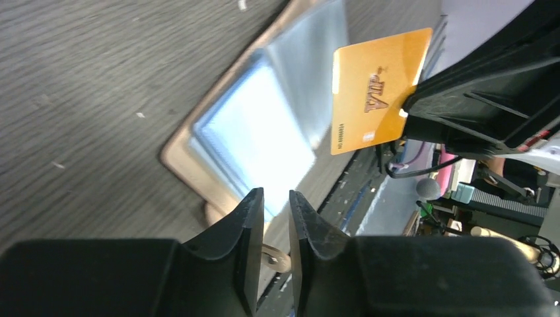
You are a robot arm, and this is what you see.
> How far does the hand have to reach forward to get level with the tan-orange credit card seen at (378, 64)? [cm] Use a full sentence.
Looking down the gripper's axis, the fingertips are behind the tan-orange credit card seen at (378, 64) by 5.7 cm.
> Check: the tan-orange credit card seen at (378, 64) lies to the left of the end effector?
no
